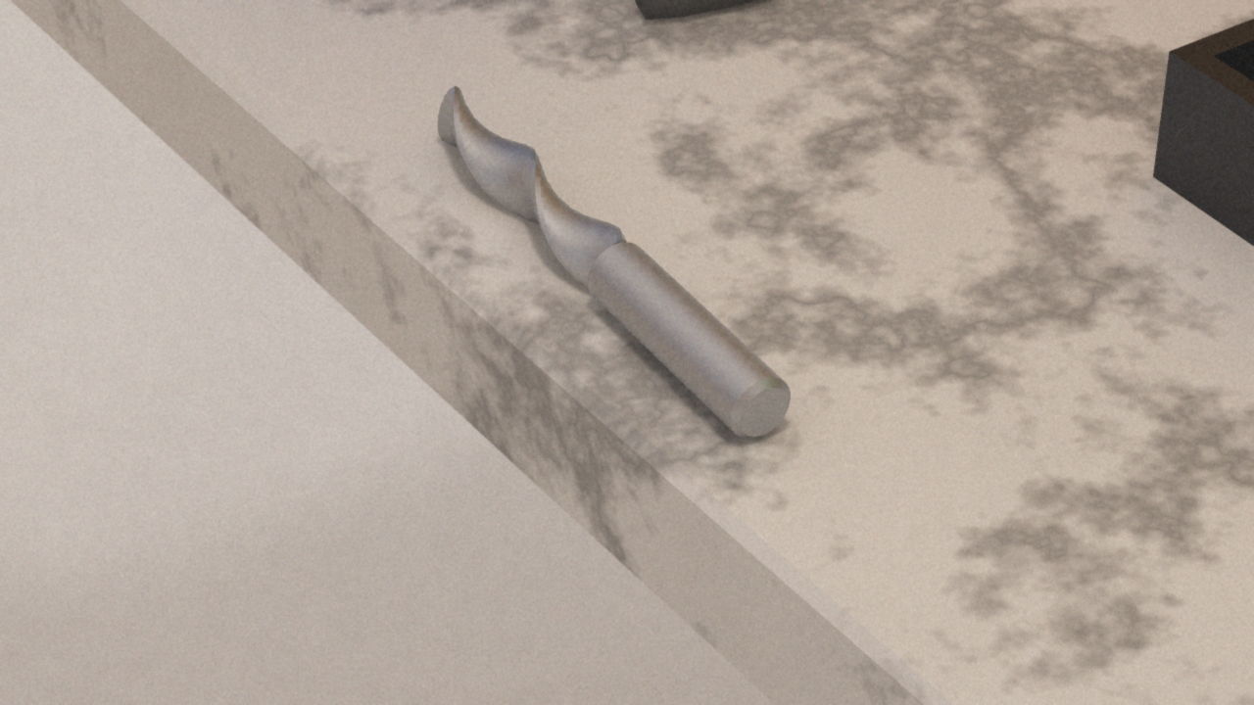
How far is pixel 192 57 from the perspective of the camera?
1.912ft

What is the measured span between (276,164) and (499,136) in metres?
0.046

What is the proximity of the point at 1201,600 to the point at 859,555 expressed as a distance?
51 millimetres

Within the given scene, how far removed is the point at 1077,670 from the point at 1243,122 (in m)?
0.120

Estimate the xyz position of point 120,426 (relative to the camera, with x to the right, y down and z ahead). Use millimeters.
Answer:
(-257, 38, 1591)

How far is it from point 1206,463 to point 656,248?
0.103 meters

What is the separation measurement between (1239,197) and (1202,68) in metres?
0.023

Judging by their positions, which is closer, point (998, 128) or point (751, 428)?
point (751, 428)

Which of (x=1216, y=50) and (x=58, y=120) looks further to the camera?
(x=58, y=120)

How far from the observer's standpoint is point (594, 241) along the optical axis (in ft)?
1.702

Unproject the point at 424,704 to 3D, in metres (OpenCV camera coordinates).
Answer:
(-0.092, 0.161, 1.429)

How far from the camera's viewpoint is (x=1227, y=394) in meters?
0.500

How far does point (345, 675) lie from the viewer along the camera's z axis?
144.4 centimetres

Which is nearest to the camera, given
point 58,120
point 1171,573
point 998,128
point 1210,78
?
point 1171,573

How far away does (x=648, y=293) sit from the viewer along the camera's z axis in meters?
0.503

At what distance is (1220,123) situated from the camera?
530 millimetres

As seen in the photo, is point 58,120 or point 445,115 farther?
point 58,120

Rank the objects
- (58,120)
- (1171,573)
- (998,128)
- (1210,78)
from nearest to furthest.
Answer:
(1171,573) < (1210,78) < (998,128) < (58,120)

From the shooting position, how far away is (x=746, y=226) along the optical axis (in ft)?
1.762

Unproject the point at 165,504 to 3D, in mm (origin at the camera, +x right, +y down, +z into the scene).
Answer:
(-228, 75, 1541)

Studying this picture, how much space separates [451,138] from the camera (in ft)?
1.815

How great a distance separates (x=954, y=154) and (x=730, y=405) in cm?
9.4

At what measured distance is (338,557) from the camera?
151.0 centimetres
